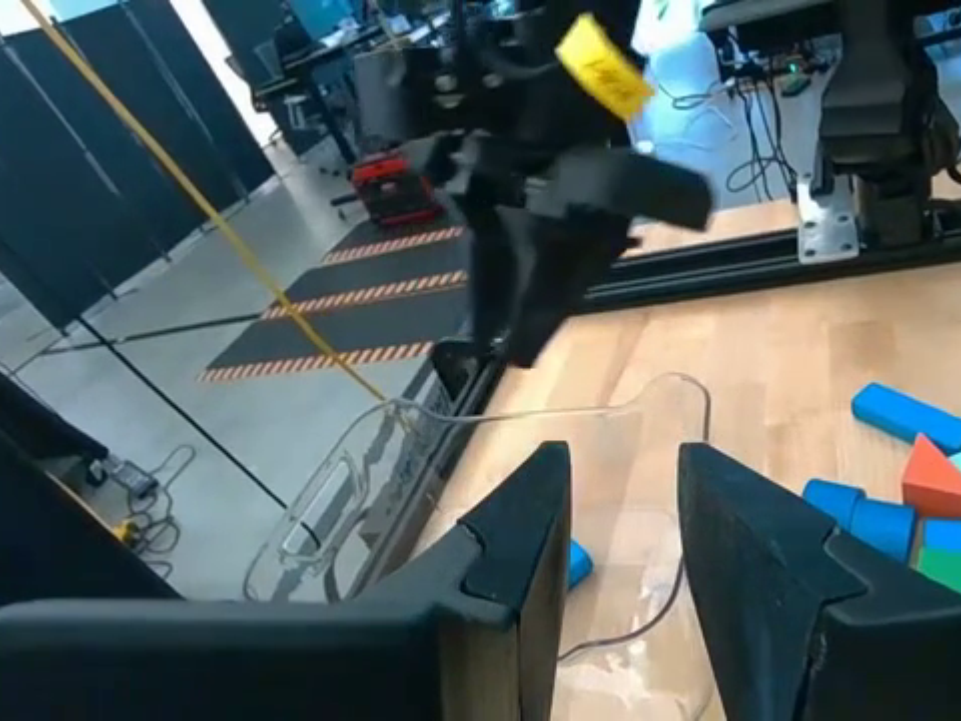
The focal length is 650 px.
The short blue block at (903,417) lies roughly 358 millimetres from the fingertips.
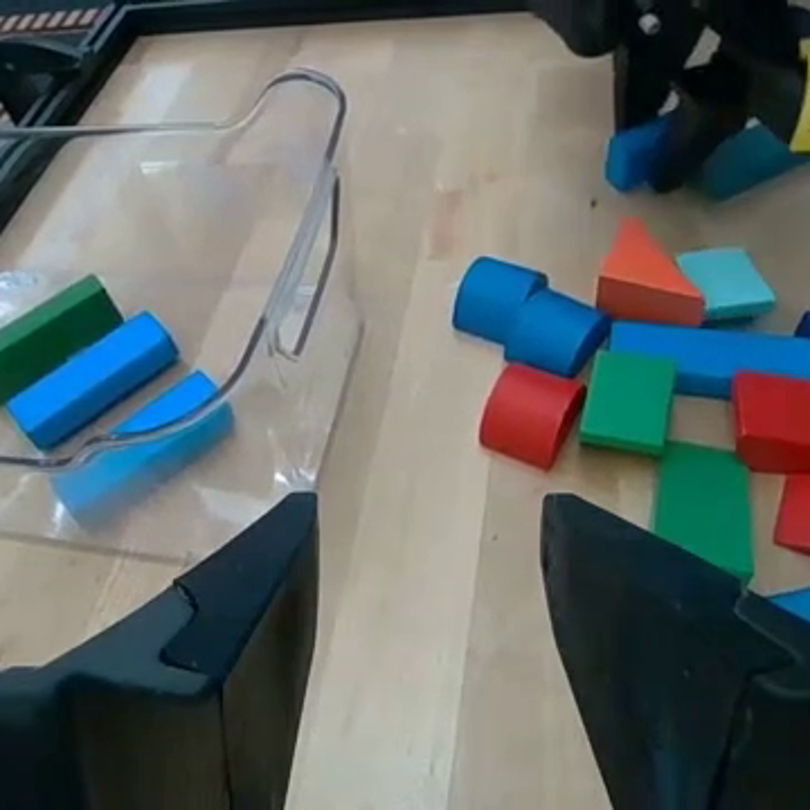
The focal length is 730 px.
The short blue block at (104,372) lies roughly 243 millimetres from the fingertips.
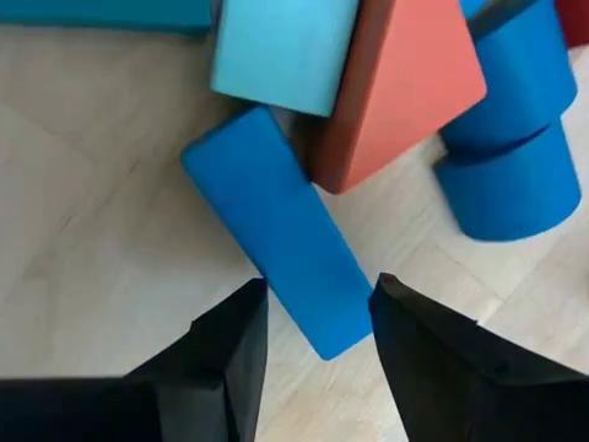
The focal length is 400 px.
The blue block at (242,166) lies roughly 40 millimetres from the fingertips.
